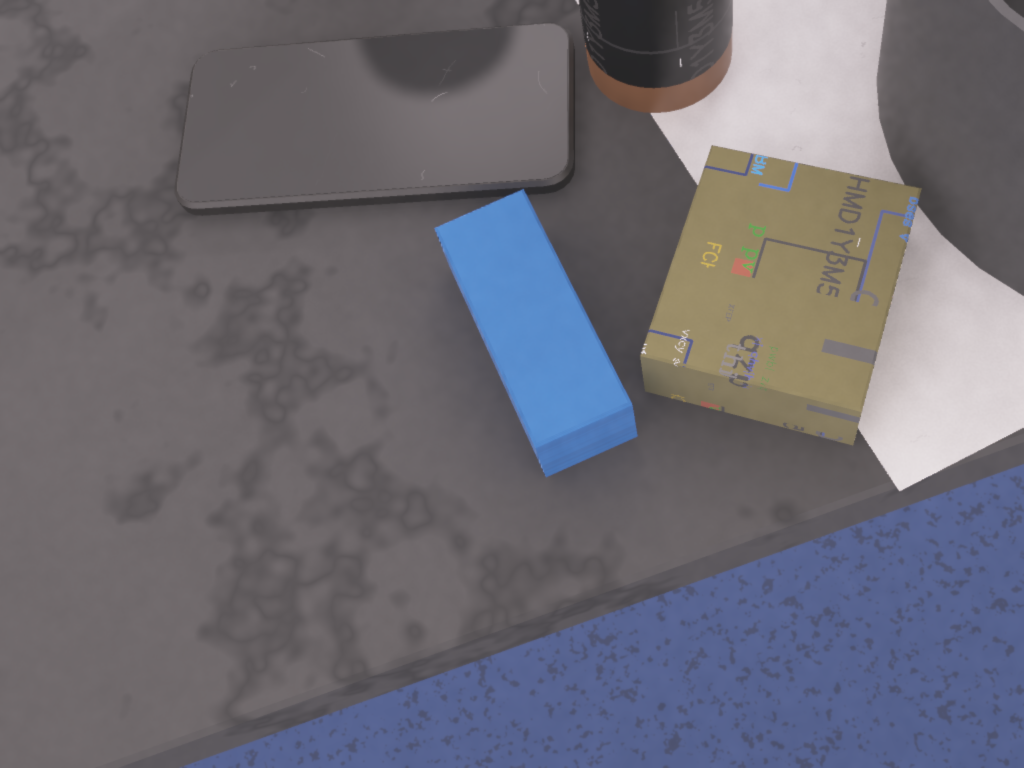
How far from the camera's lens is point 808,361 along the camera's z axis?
0.392m

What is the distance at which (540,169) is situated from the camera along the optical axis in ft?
1.506

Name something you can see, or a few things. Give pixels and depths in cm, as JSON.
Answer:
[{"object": "phone", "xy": [379, 120], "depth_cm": 47.8}]

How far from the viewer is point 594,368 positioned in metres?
0.402

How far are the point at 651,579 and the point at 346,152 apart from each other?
192 millimetres

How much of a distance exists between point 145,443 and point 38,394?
0.048 metres

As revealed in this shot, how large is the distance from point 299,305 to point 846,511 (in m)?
0.200

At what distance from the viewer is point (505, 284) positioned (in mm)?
419

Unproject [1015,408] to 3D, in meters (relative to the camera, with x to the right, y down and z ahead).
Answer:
(0.158, 0.008, 0.407)

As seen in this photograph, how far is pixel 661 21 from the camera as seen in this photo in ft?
1.393

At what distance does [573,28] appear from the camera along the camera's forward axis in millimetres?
492

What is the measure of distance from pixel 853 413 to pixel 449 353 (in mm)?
138

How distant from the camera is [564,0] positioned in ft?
1.634

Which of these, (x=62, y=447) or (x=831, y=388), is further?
(x=62, y=447)

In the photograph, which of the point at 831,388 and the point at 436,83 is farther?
the point at 436,83

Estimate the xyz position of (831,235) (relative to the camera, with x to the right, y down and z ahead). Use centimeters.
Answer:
(10.1, -4.7, 40.8)

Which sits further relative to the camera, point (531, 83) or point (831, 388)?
point (531, 83)

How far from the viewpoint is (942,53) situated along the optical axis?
0.369 m
